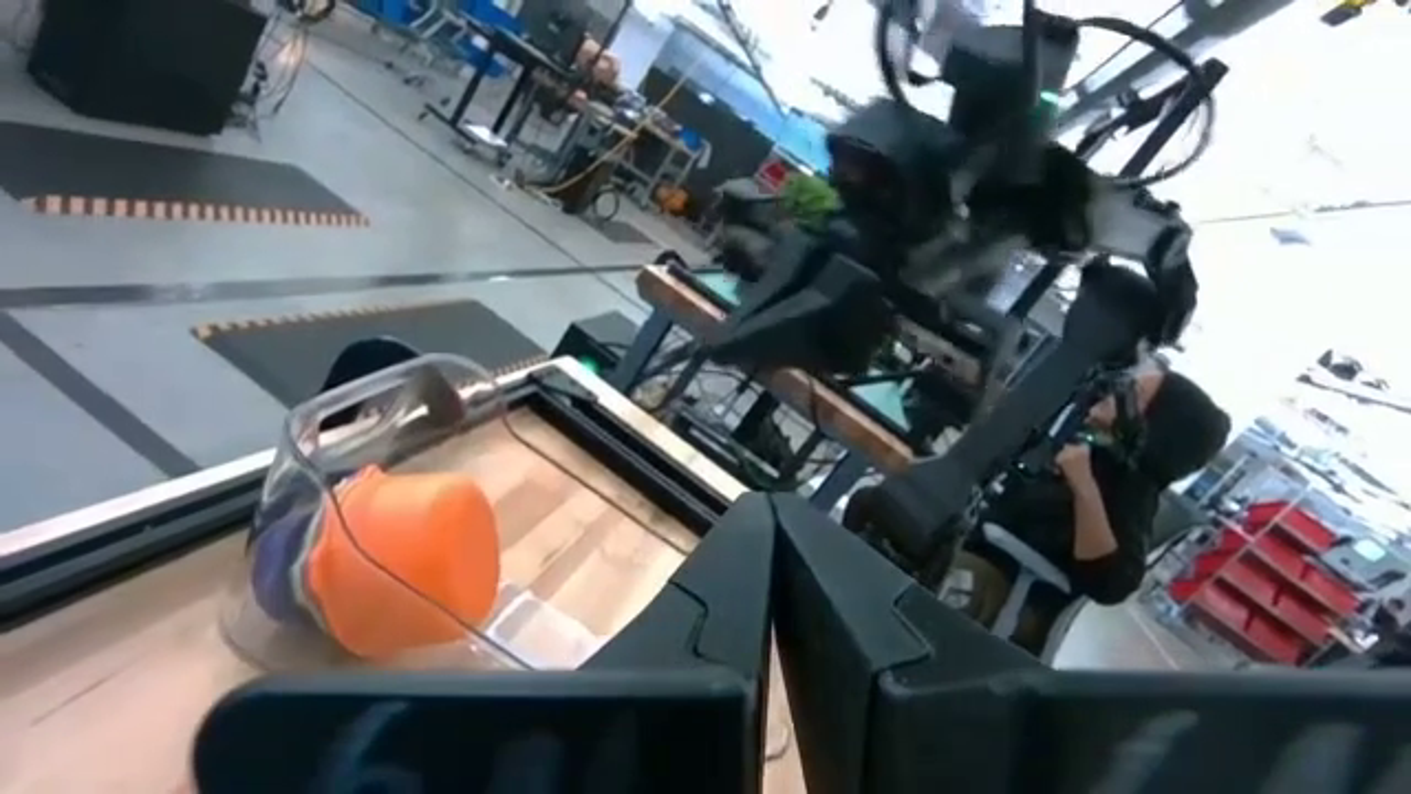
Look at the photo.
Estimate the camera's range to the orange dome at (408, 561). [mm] approximately 311 mm
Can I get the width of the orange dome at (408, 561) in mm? approximately 87 mm
